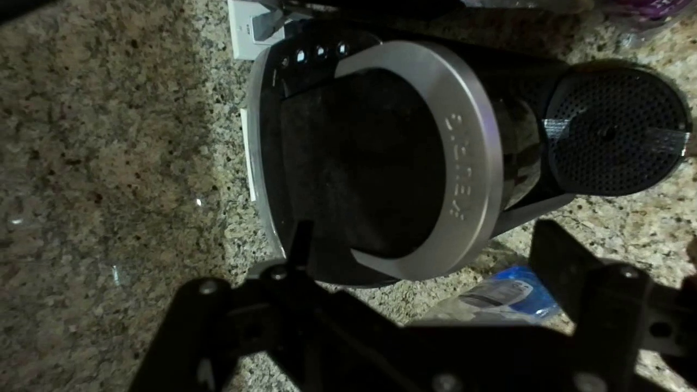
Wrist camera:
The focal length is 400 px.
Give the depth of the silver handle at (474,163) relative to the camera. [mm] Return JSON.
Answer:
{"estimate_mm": 171}
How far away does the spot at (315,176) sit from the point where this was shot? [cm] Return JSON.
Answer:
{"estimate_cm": 26.6}
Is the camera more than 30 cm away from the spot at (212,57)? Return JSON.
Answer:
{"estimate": true}
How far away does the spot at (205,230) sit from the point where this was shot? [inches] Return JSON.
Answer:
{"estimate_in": 18.2}
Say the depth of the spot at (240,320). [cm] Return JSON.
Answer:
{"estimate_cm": 11.0}
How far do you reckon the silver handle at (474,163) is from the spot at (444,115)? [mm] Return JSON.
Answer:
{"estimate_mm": 26}
